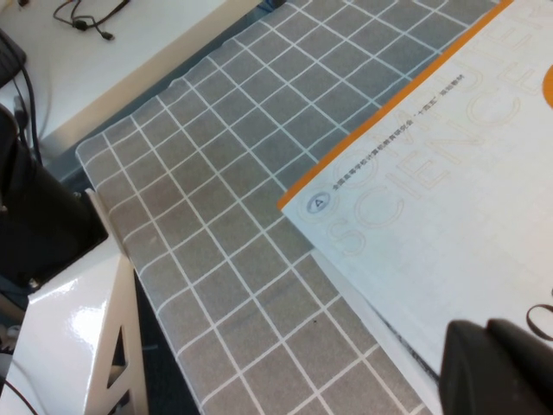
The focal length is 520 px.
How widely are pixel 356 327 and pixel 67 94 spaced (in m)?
0.55

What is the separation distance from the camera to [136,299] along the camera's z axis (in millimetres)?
515

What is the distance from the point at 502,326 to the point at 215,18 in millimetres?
694

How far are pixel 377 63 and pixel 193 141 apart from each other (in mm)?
207

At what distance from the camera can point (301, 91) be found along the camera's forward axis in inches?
21.51

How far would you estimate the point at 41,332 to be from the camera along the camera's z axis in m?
0.49

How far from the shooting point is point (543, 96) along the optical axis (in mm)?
266

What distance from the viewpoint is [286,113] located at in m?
0.54

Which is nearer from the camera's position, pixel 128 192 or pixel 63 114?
pixel 128 192

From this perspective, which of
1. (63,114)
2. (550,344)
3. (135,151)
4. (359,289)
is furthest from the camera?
(63,114)

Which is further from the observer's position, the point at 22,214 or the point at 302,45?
the point at 302,45

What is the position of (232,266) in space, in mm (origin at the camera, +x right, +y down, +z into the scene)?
(-36, 42, 456)

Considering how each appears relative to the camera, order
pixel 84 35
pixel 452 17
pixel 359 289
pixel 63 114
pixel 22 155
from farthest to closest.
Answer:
pixel 84 35 → pixel 63 114 → pixel 452 17 → pixel 22 155 → pixel 359 289

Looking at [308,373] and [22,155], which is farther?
[22,155]

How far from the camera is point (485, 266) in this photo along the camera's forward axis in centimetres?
23.2

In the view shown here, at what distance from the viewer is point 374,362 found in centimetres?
36.5

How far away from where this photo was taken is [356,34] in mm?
564

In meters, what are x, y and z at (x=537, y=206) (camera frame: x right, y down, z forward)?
(0.117, -0.006, 0.237)

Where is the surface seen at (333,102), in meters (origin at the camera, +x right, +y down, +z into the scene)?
(0.059, -0.115, 0.519)

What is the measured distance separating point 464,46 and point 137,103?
0.44 meters

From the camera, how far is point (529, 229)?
233 mm

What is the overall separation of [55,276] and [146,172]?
14.1 cm

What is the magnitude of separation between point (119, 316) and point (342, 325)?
0.22 metres
